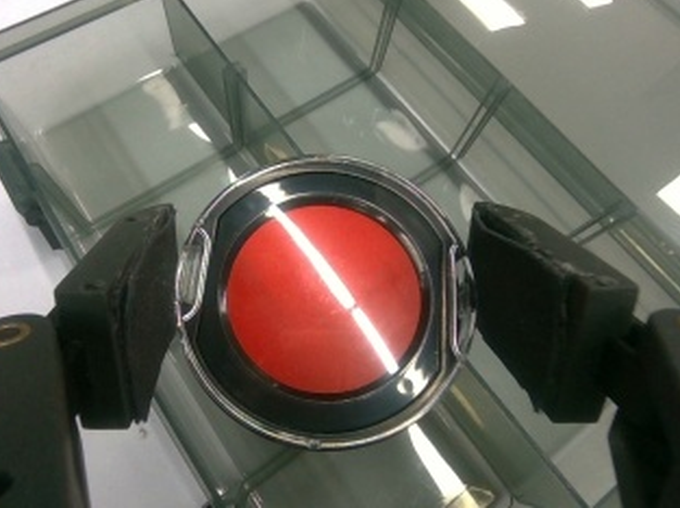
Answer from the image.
<question>What's the actual width across the round red button? Use inches. Answer in a sentence.</question>
<answer>The breadth of the round red button is about 1.5 inches.</answer>
<question>Guess how far the round red button is from the lens. Use inches. Answer in a sentence.</question>
<answer>The z-distance from the camera to the round red button is 3.6 inches.</answer>
